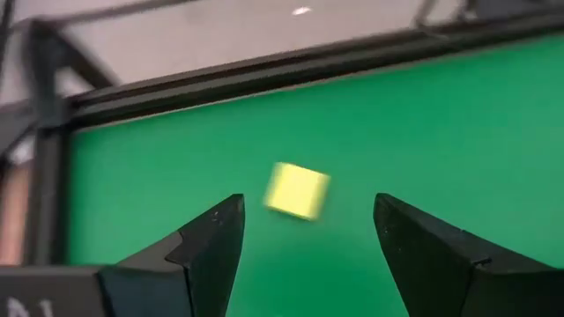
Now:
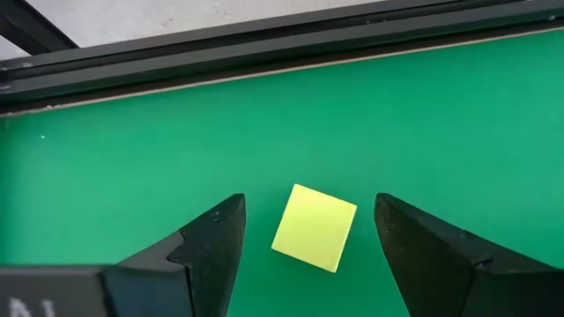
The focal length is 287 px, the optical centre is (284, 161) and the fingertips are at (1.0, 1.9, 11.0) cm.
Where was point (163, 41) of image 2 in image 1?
[186, 76]
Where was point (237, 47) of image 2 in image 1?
[241, 76]
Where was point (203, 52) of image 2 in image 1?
[215, 81]
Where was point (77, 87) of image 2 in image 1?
[122, 110]
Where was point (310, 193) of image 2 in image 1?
[295, 169]
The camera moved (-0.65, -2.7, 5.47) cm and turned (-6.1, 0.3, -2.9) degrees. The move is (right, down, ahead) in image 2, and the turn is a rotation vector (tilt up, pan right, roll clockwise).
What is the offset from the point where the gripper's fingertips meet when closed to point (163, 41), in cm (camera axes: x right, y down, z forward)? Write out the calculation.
In image 1: (186, 76)
Lens distortion: small
With the camera's turn undone = (186, 76) rotated by (6.1, -0.3, 2.9) degrees = (186, 36)
Disparity in x = 186 - 163 = 23 px
Pixels from centre = 186 - 284 = -98 px
Depth = (focal length * move right - pixels from centre * move ahead) / disparity = (287 * (-0.65) - (-98) * 5.47) / 23 = (-186.55 - (-536.06)) / 23 = 349.51 / 23 = 15.2 cm
Right of the camera = (x - centre x) * depth / focal length = (163 - 284) * 15.2 / 287 = -6.4 cm
Down from the camera = (y - centre y) * depth / focal length = (41 - 161) * 15.2 / 287 = -6.4 cm
From the fingertips = (right, down, depth) - fingertips = (-6.4, -6.4, 15.2) - (1.0, 1.9, 11.0) = (-7.4, -8.3, 4.2) cm
Would the fingertips close on that exact spot? no
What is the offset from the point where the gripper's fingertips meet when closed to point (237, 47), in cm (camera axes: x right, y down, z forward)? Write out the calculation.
In image 1: (241, 76)
Lens distortion: small
With the camera's turn undone = (241, 76) rotated by (6.1, -0.3, 2.9) degrees = (243, 39)
Disparity in y = 39 - 47 = -8 px, too small to triangulate
Estimated depth ≈ 14.7 cm
Right of the camera = (x - centre x) * depth / focal length = (237 - 284) * 14.7 / 287 = -2.4 cm
Down from the camera = (y - centre y) * depth / focal length = (47 - 161) * 14.7 / 287 = -5.8 cm
From the fingertips = (right, down, depth) - fingertips = (-2.4, -5.8, 14.7) - (1.0, 1.9, 11.0) = (-3.4, -7.7, 3.7) cm
Would the fingertips close on that exact spot? no
